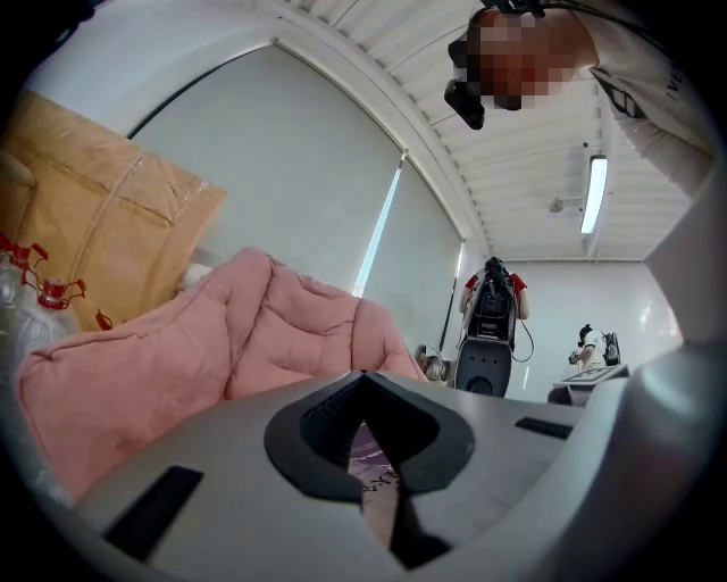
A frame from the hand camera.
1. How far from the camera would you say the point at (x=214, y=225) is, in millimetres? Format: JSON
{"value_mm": 629}
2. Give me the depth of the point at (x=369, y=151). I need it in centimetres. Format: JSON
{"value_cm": 121.9}
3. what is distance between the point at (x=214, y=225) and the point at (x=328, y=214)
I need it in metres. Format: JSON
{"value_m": 0.646}
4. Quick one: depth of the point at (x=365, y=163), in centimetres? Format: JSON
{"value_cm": 119.4}
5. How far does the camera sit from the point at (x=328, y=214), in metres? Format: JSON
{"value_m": 1.021}
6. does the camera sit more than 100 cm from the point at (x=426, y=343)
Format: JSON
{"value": true}
